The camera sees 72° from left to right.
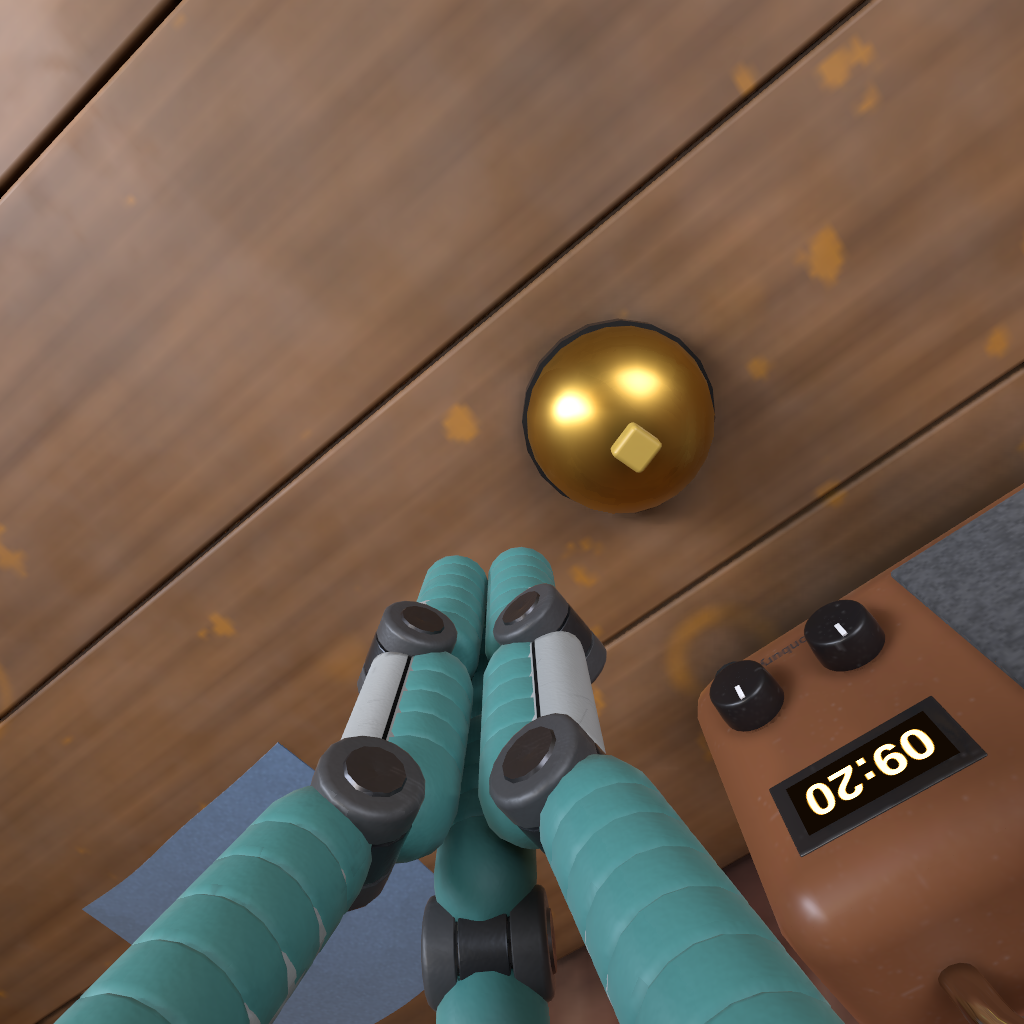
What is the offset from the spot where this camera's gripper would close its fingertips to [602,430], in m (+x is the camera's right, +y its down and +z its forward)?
(0.040, -0.056, 0.106)

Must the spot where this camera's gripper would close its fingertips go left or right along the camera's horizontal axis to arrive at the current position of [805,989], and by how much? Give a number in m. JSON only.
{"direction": "right", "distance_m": 0.028}

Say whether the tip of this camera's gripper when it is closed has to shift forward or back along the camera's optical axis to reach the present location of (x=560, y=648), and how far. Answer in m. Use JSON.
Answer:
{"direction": "back", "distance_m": 0.045}

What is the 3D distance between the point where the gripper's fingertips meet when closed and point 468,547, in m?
0.17

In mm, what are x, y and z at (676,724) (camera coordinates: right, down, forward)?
(87, 112, 370)

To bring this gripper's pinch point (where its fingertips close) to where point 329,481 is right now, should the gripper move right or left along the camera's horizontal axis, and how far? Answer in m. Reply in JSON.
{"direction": "left", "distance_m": 0.080}

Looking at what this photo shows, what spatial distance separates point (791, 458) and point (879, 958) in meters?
0.19

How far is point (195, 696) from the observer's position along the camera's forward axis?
0.37m

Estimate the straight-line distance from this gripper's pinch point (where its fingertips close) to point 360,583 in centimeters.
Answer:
19.2

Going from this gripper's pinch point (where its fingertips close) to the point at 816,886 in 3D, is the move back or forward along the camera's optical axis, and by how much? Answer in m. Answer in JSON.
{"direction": "forward", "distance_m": 0.057}

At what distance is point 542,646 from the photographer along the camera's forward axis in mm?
122

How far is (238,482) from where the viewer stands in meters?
0.33

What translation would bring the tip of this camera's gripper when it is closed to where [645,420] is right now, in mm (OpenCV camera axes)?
(56, -59, 104)

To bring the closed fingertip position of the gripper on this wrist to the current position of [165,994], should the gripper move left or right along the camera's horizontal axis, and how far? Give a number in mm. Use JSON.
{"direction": "left", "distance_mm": 25}

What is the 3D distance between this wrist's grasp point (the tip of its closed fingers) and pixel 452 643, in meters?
0.04

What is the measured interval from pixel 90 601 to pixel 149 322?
145mm

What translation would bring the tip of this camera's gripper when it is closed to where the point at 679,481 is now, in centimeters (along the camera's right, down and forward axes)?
(7.4, -3.7, 12.4)

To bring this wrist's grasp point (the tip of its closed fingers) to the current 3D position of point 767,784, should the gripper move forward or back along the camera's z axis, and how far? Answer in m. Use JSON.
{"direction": "forward", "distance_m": 0.099}

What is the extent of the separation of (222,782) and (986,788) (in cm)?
35.5

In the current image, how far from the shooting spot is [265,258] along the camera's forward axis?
294 millimetres
